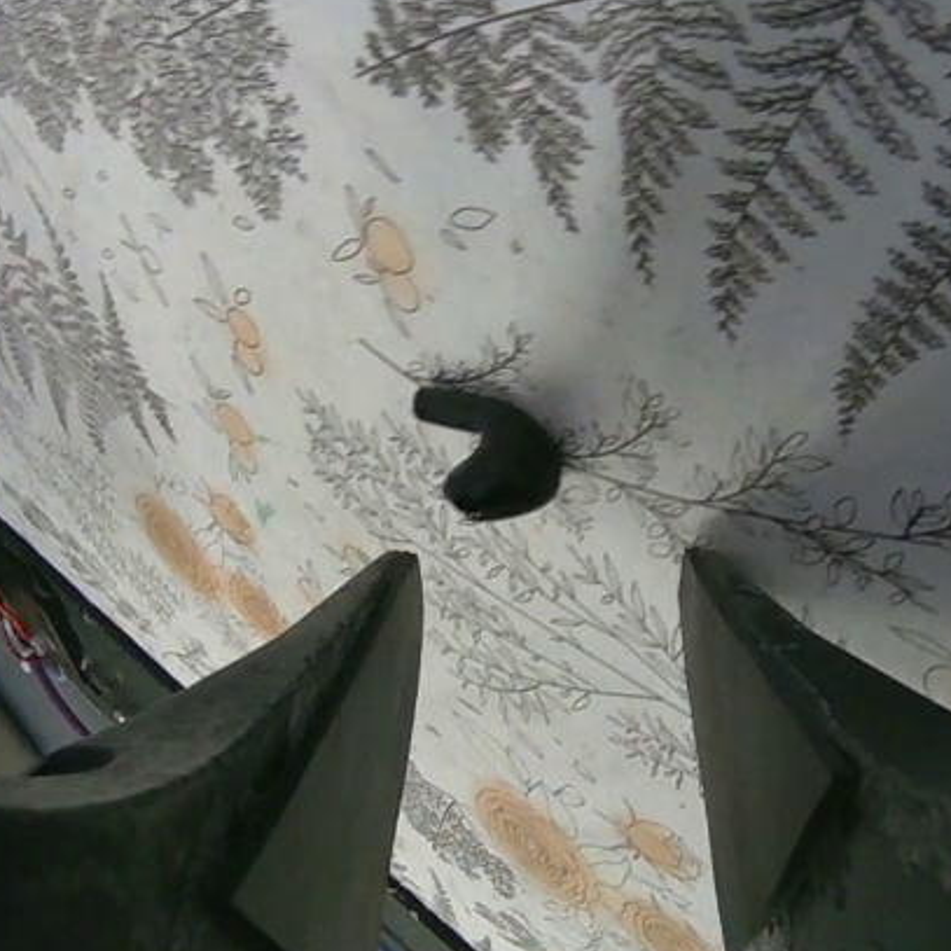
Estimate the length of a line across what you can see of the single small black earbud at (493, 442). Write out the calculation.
Actual size ≈ 2.2 cm
Opposite edges: (475, 392), (519, 515)
Apparent size = √((519 - 475)² + (515 - 392)²) = 131 px
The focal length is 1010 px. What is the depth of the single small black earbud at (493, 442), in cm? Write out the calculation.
Depth = focal length · actual size / apparent size = 1010 · 2.2 / 131 = 17.0 cm
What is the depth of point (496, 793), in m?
0.252
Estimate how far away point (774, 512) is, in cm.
13.5
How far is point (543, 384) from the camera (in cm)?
15.2
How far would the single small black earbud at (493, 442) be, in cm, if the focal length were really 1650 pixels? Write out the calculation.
Depth = focal length · actual size / apparent size = 1650 · 2.2 / 131 = 27.7 cm
